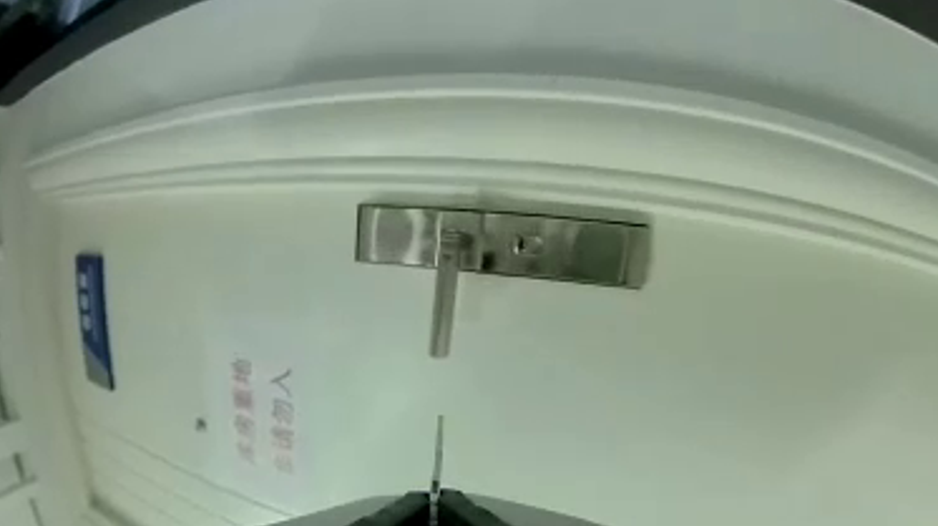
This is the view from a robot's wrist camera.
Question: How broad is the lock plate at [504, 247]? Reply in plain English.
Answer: The width across the lock plate at [504, 247] works out to 0.070 m.

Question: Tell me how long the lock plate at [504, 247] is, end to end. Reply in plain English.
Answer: End to end, the lock plate at [504, 247] spans about 0.332 m.

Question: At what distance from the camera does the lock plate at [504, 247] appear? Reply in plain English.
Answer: The picture puts the lock plate at [504, 247] at a depth of 0.398 m.

